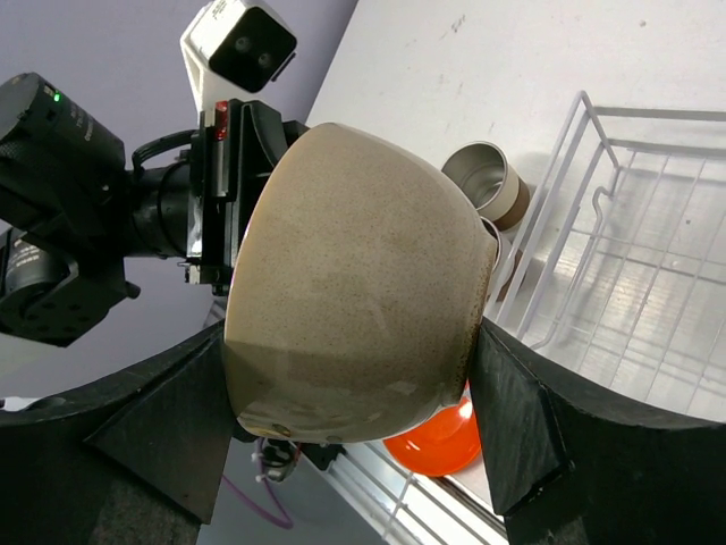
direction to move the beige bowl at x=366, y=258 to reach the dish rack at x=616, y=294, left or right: right
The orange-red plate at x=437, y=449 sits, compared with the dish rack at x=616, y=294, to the left in the photo.
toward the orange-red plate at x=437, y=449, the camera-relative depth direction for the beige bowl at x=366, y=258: farther
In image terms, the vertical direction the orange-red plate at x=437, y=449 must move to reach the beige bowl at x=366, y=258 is up.
